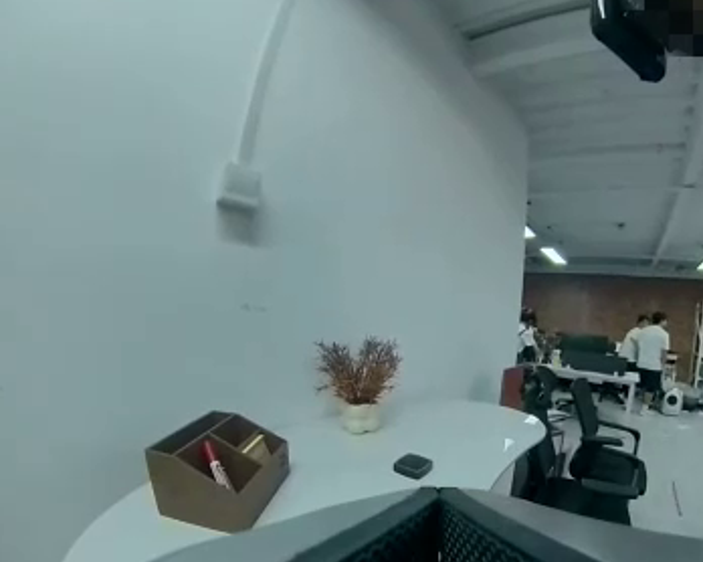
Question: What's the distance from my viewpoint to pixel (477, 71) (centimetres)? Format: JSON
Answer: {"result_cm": 148.1}

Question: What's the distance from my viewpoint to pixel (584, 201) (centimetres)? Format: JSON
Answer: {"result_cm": 296.2}

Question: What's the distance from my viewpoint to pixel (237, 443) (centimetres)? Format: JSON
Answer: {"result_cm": 56.5}

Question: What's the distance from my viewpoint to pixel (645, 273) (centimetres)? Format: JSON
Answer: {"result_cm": 370.1}

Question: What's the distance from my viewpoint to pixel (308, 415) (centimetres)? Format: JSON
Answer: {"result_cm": 83.6}

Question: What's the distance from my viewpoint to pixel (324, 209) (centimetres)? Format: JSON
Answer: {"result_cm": 90.0}

